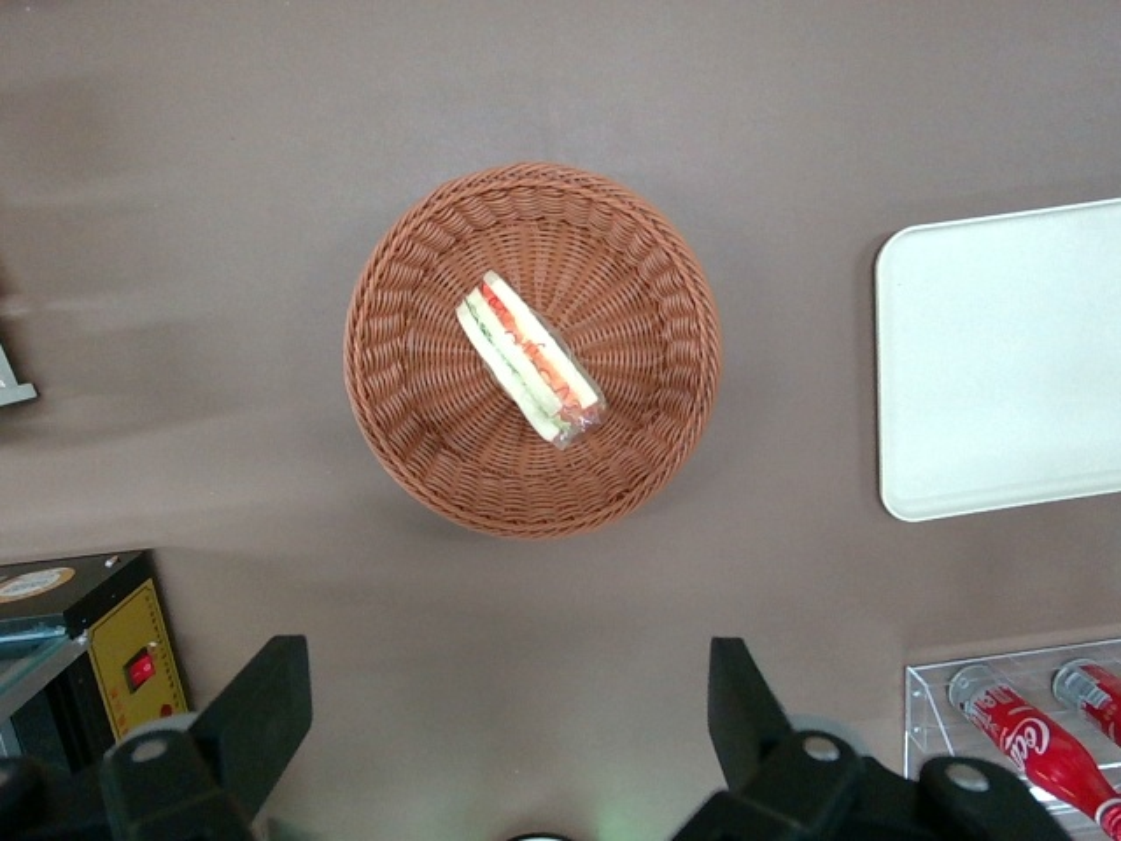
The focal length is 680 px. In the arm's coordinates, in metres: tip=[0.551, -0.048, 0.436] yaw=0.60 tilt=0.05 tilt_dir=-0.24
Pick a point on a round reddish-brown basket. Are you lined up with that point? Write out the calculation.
Round reddish-brown basket: pixel (405, 423)
Going straight down, the gripper lands at: (528, 413)
Offset right in the image ~ -0.103 m
Offset up in the image ~ -0.023 m
Image right, in the arm's axes = (cos(yaw), sin(yaw)) = (cos(0.60), sin(0.60)) = (0.825, 0.565)
Image up, in the arm's axes = (-sin(yaw), cos(yaw)) = (-0.565, 0.825)
Move = offset right * image right + offset up * image up = -0.103 * (0.825, 0.565) + (-0.023) * (-0.565, 0.825) = (-0.072, -0.077) m
Target = tip + move = (0.551, -0.048) + (-0.072, -0.077) = (0.479, -0.125) m
Length of the move = sqrt((-0.072)**2 + (-0.077)**2) = 0.105 m
Lined up (within 0.02 m)? 0.105 >= 0.02, so no
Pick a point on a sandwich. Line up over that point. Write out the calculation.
Sandwich: pixel (528, 358)
Going straight down, the gripper lands at: (528, 413)
Offset right in the image ~ 0.001 m
Offset up in the image ~ 0.035 m
Image right, in the arm's axes = (cos(yaw), sin(yaw)) = (cos(0.60), sin(0.60)) = (0.825, 0.565)
Image up, in the arm's axes = (-sin(yaw), cos(yaw)) = (-0.565, 0.825)
Move = offset right * image right + offset up * image up = 0.001 * (0.825, 0.565) + 0.035 * (-0.565, 0.825) = (-0.019, 0.029) m
Target = tip + move = (0.551, -0.048) + (-0.019, 0.029) = (0.532, -0.019) m
Length of the move = sqrt((-0.019)**2 + 0.029**2) = 0.035 m
Lined up before moving (within 0.02 m)? 0.035 >= 0.02, so no
